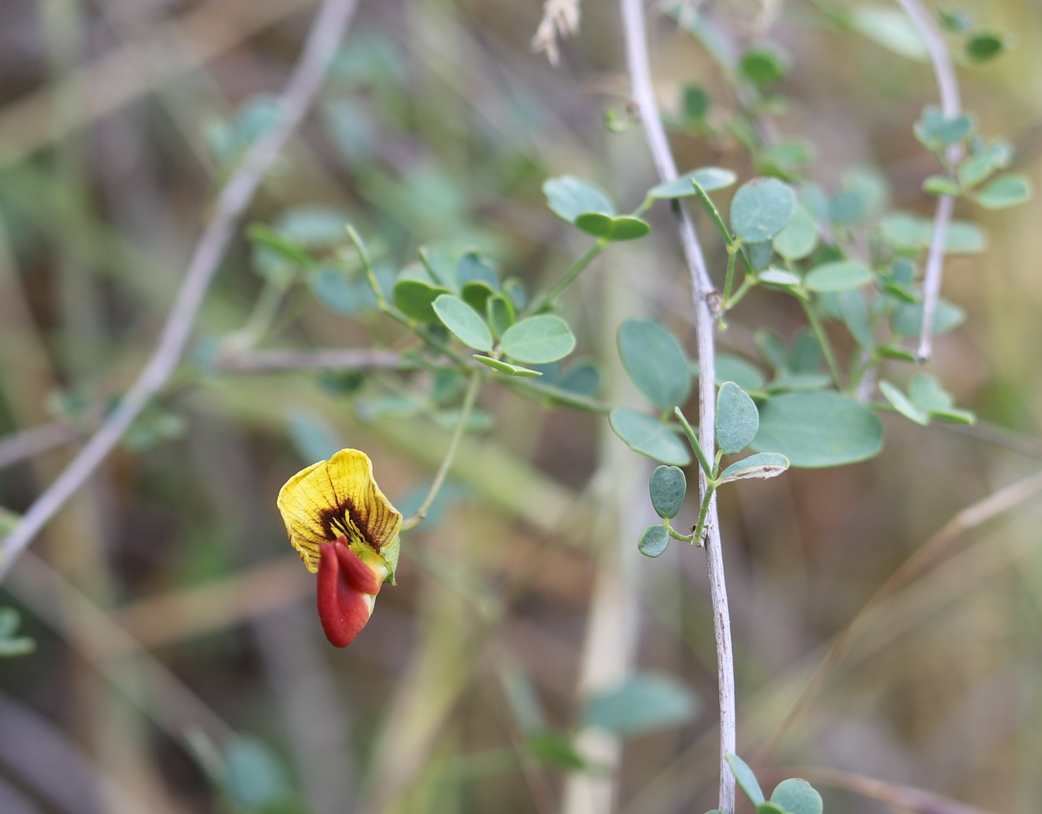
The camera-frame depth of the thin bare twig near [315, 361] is 17 centimeters.
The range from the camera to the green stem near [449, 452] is 12 centimeters.
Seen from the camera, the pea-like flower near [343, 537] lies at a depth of 13 centimeters.
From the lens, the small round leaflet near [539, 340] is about 12 centimeters away.
